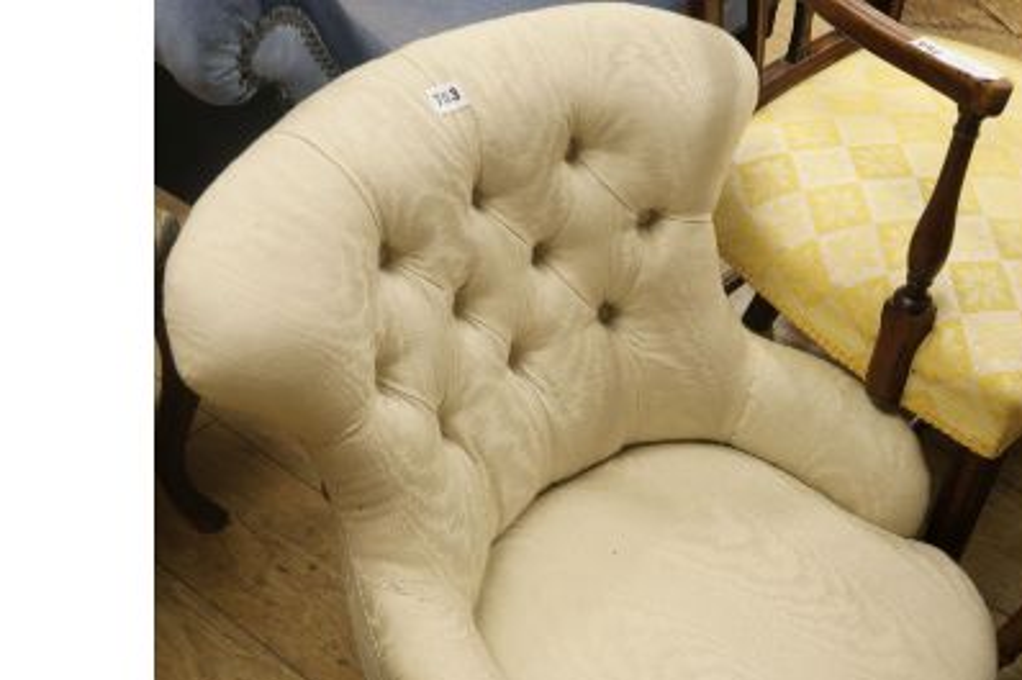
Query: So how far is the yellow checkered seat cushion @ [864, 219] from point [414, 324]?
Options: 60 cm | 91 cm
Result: 60 cm
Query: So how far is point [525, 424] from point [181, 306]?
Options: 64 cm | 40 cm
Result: 40 cm
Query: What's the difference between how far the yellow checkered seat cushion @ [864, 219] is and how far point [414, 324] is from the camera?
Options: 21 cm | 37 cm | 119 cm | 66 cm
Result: 37 cm
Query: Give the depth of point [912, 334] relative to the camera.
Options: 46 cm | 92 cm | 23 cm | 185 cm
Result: 185 cm
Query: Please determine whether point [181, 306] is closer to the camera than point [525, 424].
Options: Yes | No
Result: Yes
